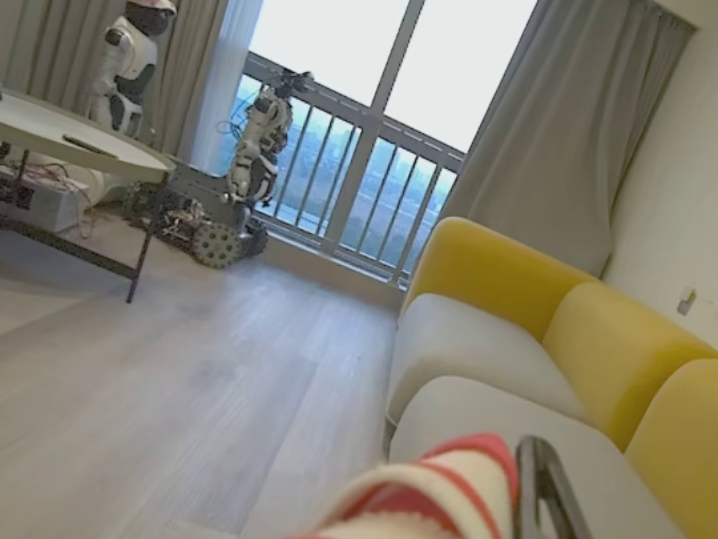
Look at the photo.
Q1. What's the distance from my viewpoint to the point at (267, 233)?
A1. About 3.75 m from the camera.

Q2. Could you estimate how far the point at (322, 179) is from the camera?
A2. Approximately 3.96 m.

Q3. How far off is the point at (402, 221) from whoever took this picture?
A3. Looks like 3.94 m.

Q4. What's the depth to the point at (172, 72)?
A4. Roughly 3.64 m from the viewpoint.

